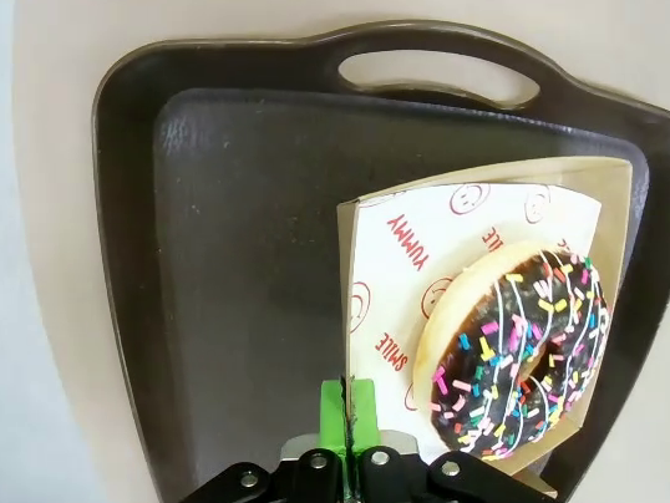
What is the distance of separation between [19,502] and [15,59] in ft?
8.292

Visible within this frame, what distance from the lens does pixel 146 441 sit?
236 millimetres

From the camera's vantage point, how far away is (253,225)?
0.208 m

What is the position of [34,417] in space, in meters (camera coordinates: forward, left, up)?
(1.404, 1.183, -0.635)

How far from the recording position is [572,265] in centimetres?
15.4

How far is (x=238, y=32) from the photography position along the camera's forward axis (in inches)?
7.02

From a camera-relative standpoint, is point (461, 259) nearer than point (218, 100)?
Yes

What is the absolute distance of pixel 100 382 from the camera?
0.252 meters

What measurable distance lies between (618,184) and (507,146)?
0.054 m

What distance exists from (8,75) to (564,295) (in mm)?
282

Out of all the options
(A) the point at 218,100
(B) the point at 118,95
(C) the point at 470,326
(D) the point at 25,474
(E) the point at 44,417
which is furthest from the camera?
(D) the point at 25,474

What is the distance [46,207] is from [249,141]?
121mm

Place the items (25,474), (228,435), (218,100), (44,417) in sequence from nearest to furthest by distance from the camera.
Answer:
(218,100), (228,435), (44,417), (25,474)

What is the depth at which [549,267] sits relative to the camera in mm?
151

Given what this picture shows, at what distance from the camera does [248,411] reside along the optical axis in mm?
251

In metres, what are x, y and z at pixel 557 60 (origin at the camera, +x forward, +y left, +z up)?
(0.179, -0.102, 0.090)

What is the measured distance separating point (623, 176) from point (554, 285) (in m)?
0.063

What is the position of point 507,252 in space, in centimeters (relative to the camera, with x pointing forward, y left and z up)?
(15.2, -6.1, 0.0)

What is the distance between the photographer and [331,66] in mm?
168

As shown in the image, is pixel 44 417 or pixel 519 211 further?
pixel 44 417

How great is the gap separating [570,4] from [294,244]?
0.176 metres

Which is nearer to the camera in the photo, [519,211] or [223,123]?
[519,211]

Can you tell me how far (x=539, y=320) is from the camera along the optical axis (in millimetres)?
147
